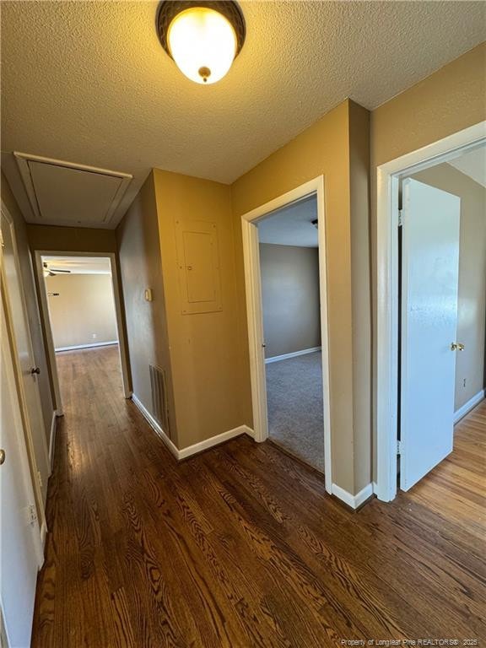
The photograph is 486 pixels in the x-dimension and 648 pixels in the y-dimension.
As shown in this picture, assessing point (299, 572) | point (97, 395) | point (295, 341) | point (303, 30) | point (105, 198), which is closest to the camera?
point (303, 30)

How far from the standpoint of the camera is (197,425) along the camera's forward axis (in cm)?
237

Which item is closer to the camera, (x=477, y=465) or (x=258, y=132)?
(x=258, y=132)

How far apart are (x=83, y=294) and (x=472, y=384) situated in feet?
32.3

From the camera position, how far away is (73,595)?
1.27 metres

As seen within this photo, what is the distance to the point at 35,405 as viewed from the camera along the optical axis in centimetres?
196

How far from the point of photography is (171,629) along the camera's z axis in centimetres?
111

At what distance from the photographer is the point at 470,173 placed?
2.35 m

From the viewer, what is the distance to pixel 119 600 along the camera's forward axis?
123 centimetres

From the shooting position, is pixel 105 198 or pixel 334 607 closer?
pixel 334 607

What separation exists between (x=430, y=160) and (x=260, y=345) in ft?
5.55

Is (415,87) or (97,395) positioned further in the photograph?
(97,395)

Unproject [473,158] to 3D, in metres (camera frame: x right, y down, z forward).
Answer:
(1.85, -1.33, 2.06)

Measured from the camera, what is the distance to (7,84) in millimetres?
1182

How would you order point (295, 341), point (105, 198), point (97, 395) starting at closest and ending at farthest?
point (105, 198), point (97, 395), point (295, 341)

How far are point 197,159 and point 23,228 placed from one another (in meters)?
2.26

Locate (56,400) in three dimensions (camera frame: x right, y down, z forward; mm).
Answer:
(-2498, 1021, 3434)

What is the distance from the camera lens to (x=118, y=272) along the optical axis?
3662 millimetres

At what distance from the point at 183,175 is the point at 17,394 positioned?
1.98 meters

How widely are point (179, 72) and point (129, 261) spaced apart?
2223mm

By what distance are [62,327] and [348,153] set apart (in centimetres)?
930

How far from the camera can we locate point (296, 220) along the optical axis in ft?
13.0

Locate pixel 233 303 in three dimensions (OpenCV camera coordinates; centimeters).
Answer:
(-10, -20, 252)
